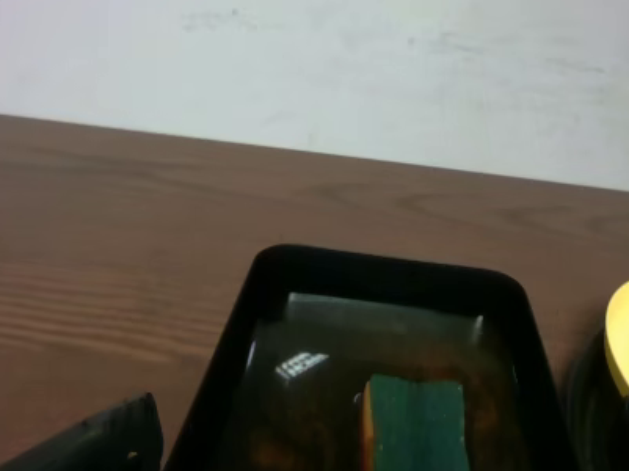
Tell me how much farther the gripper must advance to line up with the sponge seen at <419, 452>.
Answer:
102 millimetres
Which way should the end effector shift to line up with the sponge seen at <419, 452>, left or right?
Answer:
right
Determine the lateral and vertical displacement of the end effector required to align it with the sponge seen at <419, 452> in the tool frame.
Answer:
right 16 millimetres; down 125 millimetres
